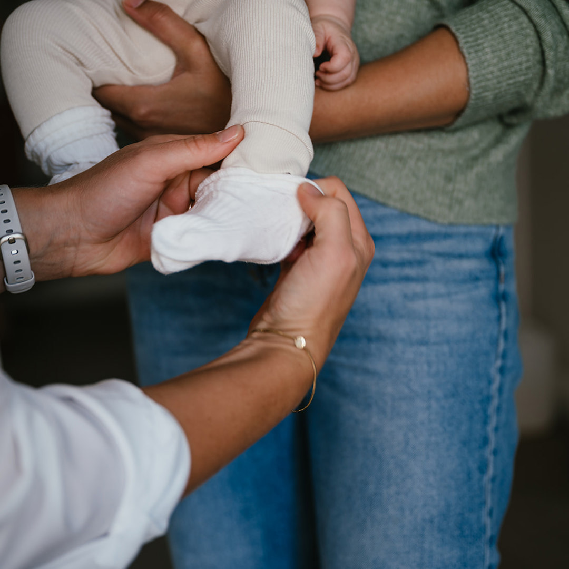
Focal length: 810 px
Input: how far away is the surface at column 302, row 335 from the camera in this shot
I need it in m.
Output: 0.497 m
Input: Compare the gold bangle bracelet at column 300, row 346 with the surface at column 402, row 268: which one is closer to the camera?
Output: The gold bangle bracelet at column 300, row 346
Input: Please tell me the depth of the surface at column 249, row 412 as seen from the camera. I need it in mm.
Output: 440 mm
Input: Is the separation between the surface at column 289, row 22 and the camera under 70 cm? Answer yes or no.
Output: Yes
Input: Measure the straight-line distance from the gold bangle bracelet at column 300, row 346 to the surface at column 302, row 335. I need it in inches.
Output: 0.3 in
